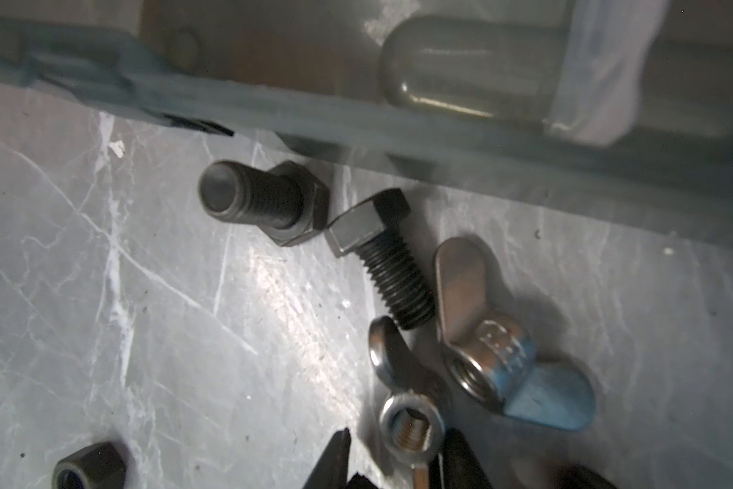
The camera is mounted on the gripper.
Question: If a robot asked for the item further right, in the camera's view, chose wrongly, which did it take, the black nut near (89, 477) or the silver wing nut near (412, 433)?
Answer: the black nut

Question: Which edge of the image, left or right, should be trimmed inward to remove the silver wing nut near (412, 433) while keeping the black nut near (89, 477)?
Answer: right

